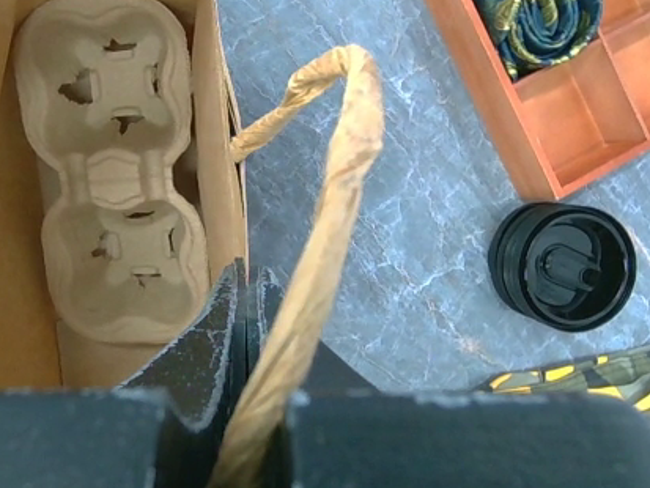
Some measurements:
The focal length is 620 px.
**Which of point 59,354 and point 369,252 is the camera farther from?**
Point 369,252 is the farther one.

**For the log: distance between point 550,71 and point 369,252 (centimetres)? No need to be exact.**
21 cm or so.

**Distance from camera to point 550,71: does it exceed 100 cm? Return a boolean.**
False

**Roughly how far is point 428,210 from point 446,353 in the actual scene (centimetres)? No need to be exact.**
Best guess: 11 cm.

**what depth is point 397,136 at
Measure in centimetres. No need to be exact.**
48 cm, roughly.

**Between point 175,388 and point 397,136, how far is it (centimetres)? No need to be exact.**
Roughly 42 cm in a straight line.

